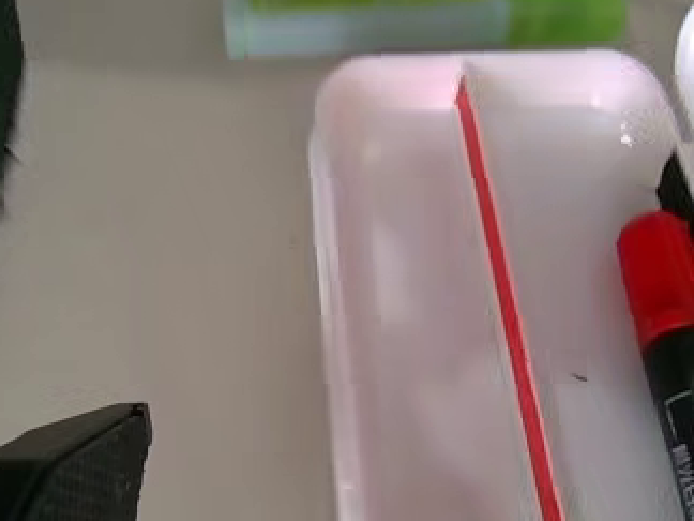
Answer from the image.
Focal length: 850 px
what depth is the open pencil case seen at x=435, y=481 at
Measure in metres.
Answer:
0.175 metres
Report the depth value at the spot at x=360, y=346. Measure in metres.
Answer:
0.189 metres
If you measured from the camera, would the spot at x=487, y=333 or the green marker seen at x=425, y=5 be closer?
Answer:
the spot at x=487, y=333
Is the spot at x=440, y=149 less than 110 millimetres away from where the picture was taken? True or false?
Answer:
false
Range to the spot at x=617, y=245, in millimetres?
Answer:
199 millimetres
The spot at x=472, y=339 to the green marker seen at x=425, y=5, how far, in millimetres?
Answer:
100 millimetres
